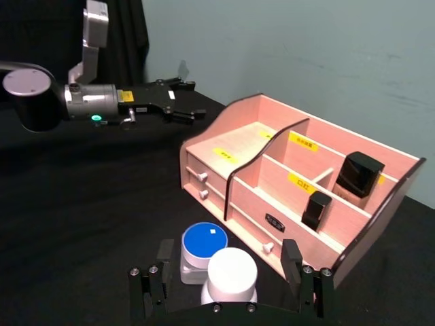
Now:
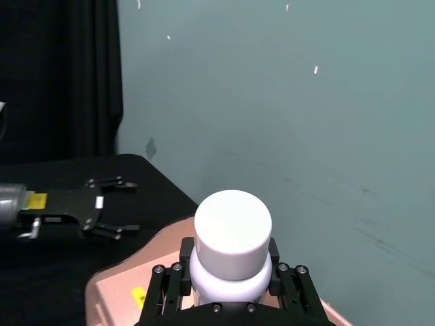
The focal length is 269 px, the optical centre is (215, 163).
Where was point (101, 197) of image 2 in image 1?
[172, 91]
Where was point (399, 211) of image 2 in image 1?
[419, 67]
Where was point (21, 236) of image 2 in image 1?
[124, 120]
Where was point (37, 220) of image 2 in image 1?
[131, 109]
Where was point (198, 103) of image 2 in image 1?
[228, 13]
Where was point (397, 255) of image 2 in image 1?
[416, 105]
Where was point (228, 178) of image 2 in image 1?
[263, 79]
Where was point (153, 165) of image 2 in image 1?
hidden
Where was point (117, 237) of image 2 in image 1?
[192, 117]
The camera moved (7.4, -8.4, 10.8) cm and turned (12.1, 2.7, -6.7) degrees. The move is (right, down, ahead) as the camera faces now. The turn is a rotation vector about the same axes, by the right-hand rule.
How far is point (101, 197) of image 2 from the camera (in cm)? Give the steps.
Same point in image 1: (172, 91)
Lens distortion: small
With the camera's turn undone = (172, 91) rotated by (-12.1, -2.7, 6.7) degrees = (166, 144)
Shift in x = 166 - 101 = 65 px
Pixels from centre = 166 - 215 = -49 px
Depth = (focal length × move right - pixels from centre × move ahead) / shift = (269 × 7.4 - (-49) × 10.8) / 65 = (1990.6 - (-529.2)) / 65 = 2519.8 / 65 = 38.8 cm
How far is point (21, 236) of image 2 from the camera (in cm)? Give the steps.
Same point in image 1: (124, 120)
Lens distortion: small
With the camera's turn undone = (124, 120) rotated by (-12.1, -2.7, 6.7) degrees = (114, 166)
Shift in x = 114 - 21 = 93 px
Pixels from centre = 114 - 215 = -101 px
Depth = (focal length × move right - pixels from centre × move ahead) / shift = (269 × 7.4 - (-101) × 10.8) / 93 = (1990.6 - (-1090.8)) / 93 = 3081.4 / 93 = 33.1 cm
